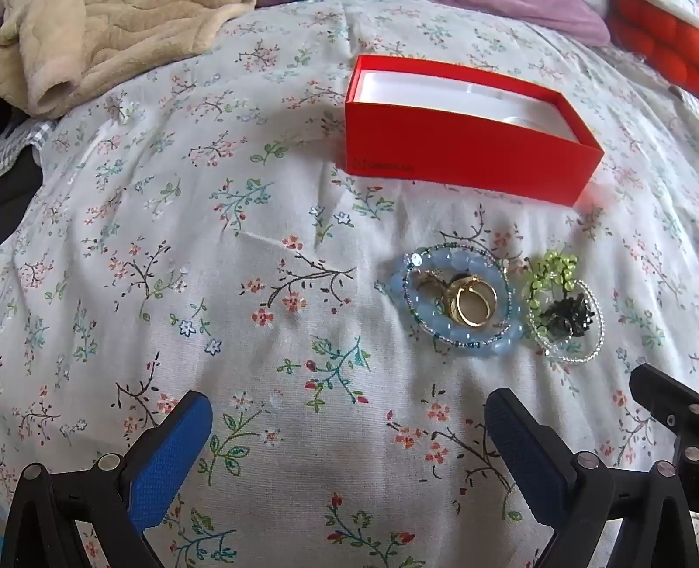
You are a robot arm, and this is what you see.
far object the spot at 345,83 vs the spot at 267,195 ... the spot at 345,83
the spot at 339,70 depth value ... 291 millimetres
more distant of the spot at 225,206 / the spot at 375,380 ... the spot at 225,206
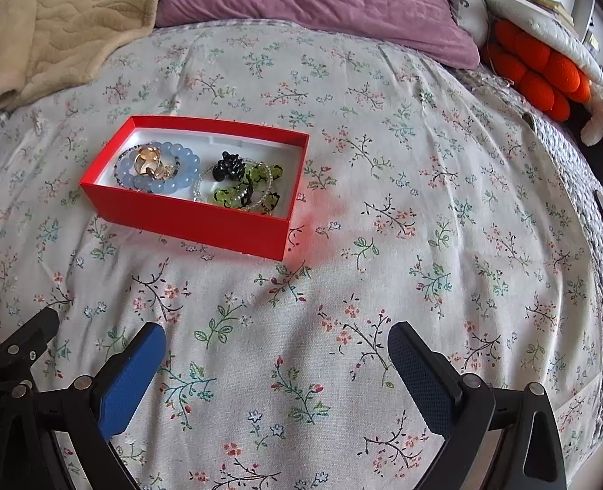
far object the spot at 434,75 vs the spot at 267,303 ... the spot at 434,75
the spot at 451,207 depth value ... 261 millimetres
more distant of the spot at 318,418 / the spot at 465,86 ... the spot at 465,86
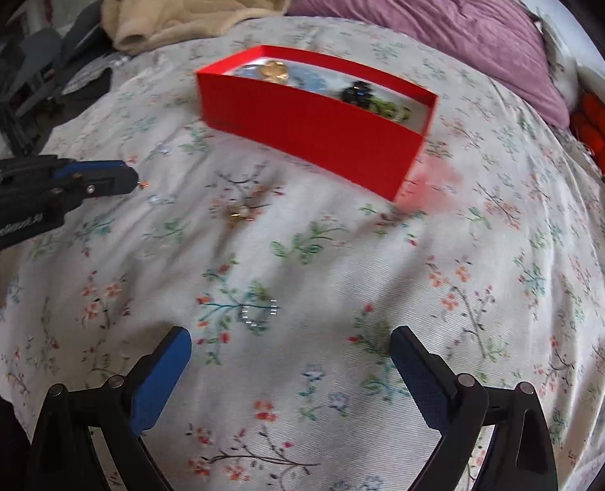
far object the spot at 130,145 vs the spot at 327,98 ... the spot at 130,145
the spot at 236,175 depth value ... 164 millimetres
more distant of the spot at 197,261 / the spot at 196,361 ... the spot at 197,261
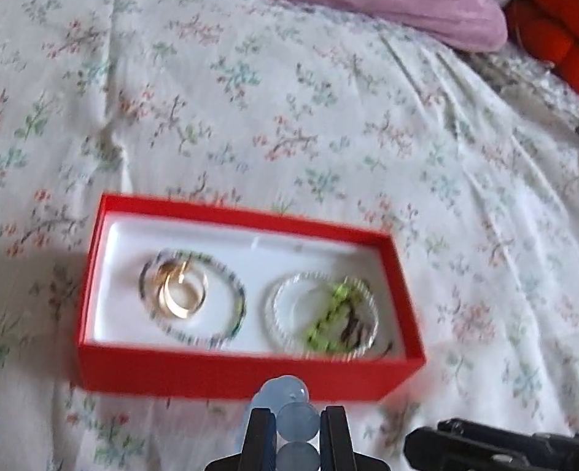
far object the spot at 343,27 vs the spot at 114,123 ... the spot at 343,27
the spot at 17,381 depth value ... 199 millimetres
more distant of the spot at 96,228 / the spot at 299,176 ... the spot at 299,176
